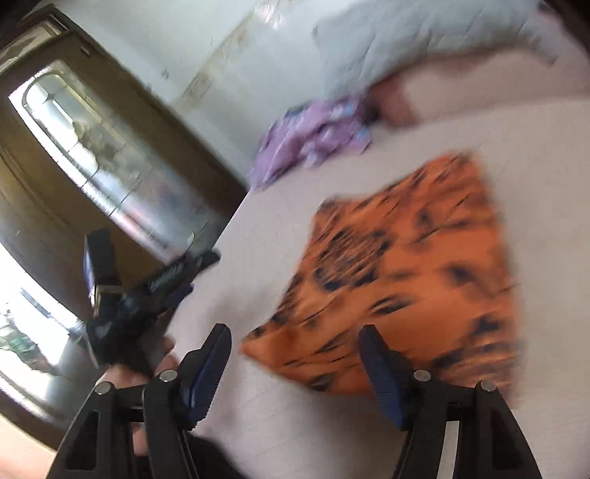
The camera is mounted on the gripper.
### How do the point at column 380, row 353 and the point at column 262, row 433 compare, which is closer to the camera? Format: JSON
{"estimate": "point at column 380, row 353"}

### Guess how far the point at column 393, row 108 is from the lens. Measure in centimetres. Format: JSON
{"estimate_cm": 50.2}

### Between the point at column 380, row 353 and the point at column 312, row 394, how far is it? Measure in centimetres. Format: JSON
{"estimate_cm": 14.0}

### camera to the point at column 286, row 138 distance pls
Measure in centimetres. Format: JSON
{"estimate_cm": 57.8}

